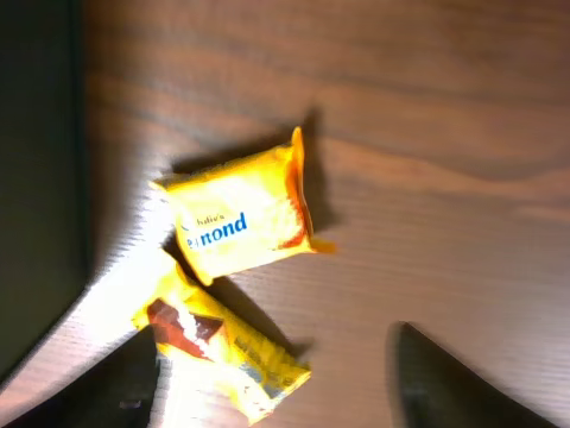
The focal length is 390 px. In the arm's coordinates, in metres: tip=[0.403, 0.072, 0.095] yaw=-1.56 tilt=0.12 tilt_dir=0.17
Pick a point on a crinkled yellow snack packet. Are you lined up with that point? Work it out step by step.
Crinkled yellow snack packet: pixel (236, 202)
Where the gripper would land: (276, 229)
Error right in the image: about -0.018 m
Error up in the image: about 0.012 m
Image right, in the arm's axes = (cos(yaw), sin(yaw)) = (cos(-1.56), sin(-1.56)) = (0.011, -1.000)
Image up, in the arm's axes = (-sin(yaw), cos(yaw)) = (1.000, 0.011)
Move = error right * image right + error up * image up = -0.018 * (0.011, -1.000) + 0.012 * (1.000, 0.011) = (0.012, 0.018) m
Goal = tip + move = (0.403, 0.072) + (0.012, 0.018) = (0.415, 0.090) m
Length of the move = sqrt(0.012^2 + 0.018^2) = 0.022 m
Lined up (within 0.02 m)? 0.022 >= 0.02, so no
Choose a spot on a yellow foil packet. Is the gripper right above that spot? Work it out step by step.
Yellow foil packet: pixel (202, 333)
Where the gripper would land: (276, 229)
Error right in the image: about -0.039 m
Error up in the image: about -0.063 m
Image right, in the arm's axes = (cos(yaw), sin(yaw)) = (cos(-1.56), sin(-1.56)) = (0.011, -1.000)
Image up, in the arm's axes = (-sin(yaw), cos(yaw)) = (1.000, 0.011)
Move = error right * image right + error up * image up = -0.039 * (0.011, -1.000) + (-0.063) * (1.000, 0.011) = (-0.063, 0.038) m
Goal = tip + move = (0.403, 0.072) + (-0.063, 0.038) = (0.340, 0.110) m
Length of the move = sqrt((-0.063)^2 + 0.038^2) = 0.074 m
Lined up (within 0.02 m)? 0.074 >= 0.02, so no
